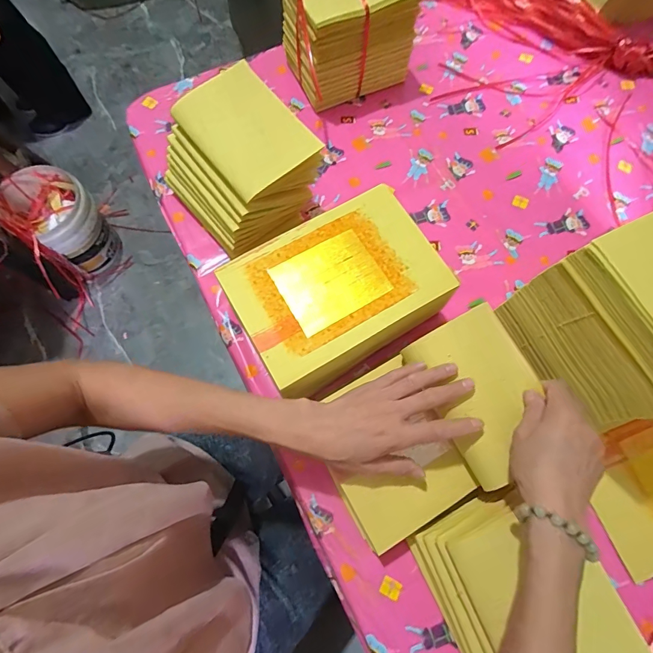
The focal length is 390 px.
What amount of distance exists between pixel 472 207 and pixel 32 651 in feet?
2.003

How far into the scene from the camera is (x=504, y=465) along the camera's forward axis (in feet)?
1.214

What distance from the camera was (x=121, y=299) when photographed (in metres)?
1.336

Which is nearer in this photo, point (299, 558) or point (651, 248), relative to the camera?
point (651, 248)

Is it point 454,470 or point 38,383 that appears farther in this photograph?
point 454,470

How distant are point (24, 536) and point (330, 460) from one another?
22.5 centimetres

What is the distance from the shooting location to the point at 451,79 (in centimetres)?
63.0

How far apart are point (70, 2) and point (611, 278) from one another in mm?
2535

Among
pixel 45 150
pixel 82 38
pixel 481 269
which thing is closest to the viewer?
pixel 481 269

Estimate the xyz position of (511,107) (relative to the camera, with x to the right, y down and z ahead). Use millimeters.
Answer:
(298, -352, 620)

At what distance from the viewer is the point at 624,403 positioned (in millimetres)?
358

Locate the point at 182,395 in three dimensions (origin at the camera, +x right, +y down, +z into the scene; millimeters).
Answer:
(-132, 64, 353)

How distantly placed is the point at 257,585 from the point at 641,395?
483 mm

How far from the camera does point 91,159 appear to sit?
145.8 cm

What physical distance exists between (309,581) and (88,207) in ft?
3.723

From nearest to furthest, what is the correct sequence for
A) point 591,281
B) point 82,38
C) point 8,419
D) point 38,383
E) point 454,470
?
point 8,419 → point 38,383 → point 591,281 → point 454,470 → point 82,38

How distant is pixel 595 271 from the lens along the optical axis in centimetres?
33.4

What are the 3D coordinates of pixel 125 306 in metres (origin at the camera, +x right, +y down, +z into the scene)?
(-0.695, -0.068, 1.334)

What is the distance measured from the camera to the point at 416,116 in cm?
60.9

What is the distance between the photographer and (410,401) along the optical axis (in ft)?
1.227

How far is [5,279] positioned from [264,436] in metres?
1.261

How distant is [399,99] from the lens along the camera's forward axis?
615 mm

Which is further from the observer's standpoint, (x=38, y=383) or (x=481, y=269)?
(x=481, y=269)
